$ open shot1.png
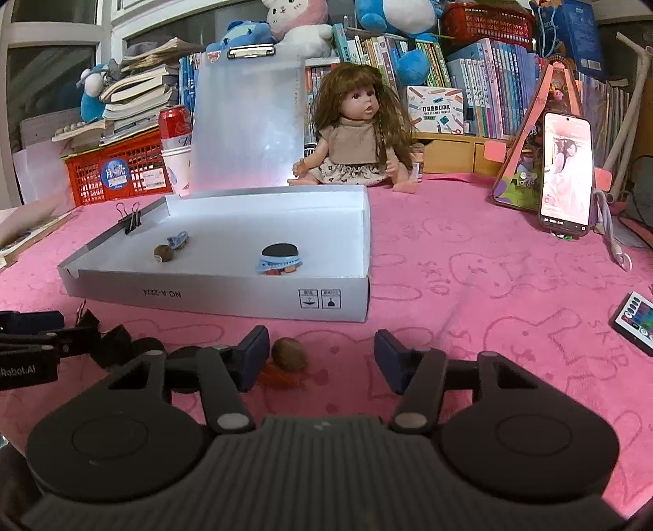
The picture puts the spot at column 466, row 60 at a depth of 47.8 centimeters.
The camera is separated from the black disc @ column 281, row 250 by 28.7 centimeters.
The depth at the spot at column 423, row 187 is 50.5 centimeters.
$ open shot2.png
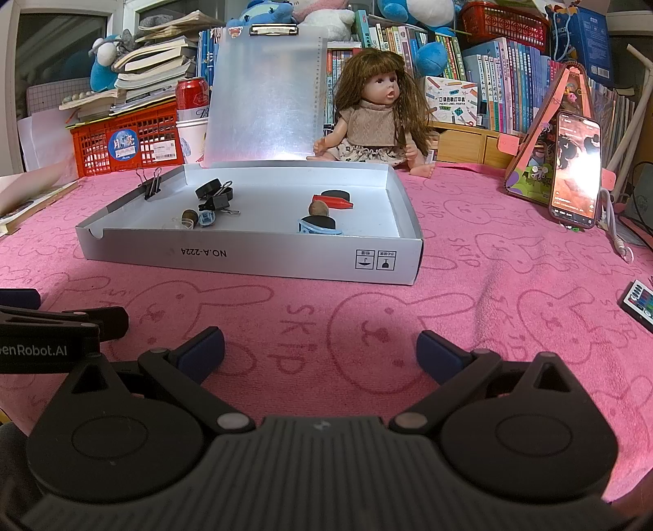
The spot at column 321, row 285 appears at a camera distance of 20.8 centimeters.
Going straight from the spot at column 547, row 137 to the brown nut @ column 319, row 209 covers 39.3 centimeters.
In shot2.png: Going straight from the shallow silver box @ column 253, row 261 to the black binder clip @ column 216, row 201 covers 14.0 centimeters.
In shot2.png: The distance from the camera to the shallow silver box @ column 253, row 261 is 21.0 centimeters.
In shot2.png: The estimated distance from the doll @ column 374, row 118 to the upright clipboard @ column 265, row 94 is 21.7 centimeters.
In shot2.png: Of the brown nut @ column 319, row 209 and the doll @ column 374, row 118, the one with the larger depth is the doll.
